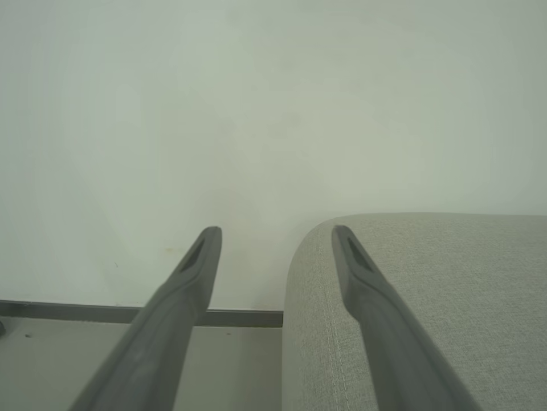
1. Find a pale wall and give the pixel.
265,115
2. Is it the point at 244,148 or the point at 461,293 that's closer to the camera?
Pretty sure it's the point at 461,293.
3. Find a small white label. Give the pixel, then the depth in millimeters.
I can't see the small white label here.
